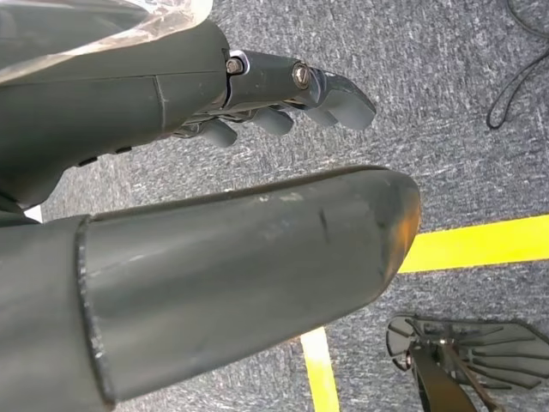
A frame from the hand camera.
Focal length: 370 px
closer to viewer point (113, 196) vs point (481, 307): point (481, 307)
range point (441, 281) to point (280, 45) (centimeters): 50.9
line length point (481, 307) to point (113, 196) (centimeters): 97.7
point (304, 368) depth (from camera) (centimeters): 75.1
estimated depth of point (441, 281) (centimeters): 58.1
